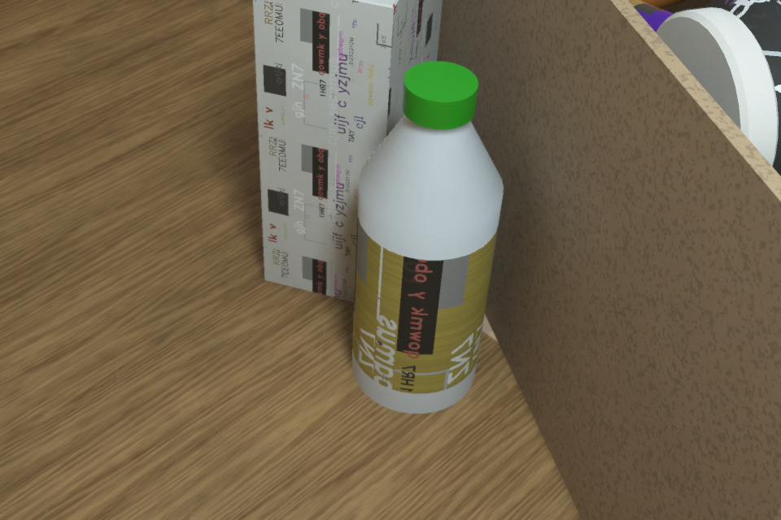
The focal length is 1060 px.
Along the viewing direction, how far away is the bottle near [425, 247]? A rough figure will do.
around 442 mm
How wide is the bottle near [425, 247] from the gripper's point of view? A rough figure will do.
around 61 mm
